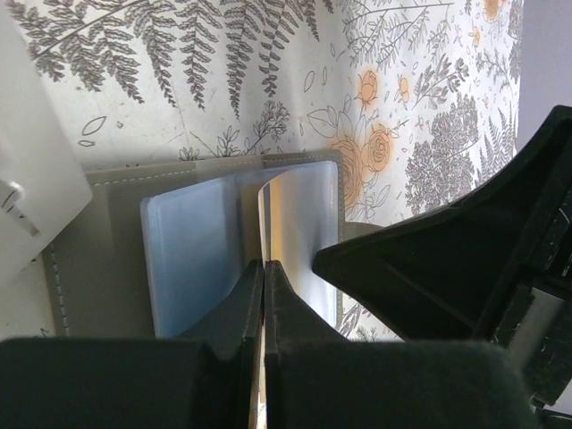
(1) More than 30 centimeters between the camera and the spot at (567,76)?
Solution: Yes
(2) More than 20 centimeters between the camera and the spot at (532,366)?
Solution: No
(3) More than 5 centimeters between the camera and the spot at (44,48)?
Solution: Yes
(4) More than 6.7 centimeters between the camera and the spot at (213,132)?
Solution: Yes
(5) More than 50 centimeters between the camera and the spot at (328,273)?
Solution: No
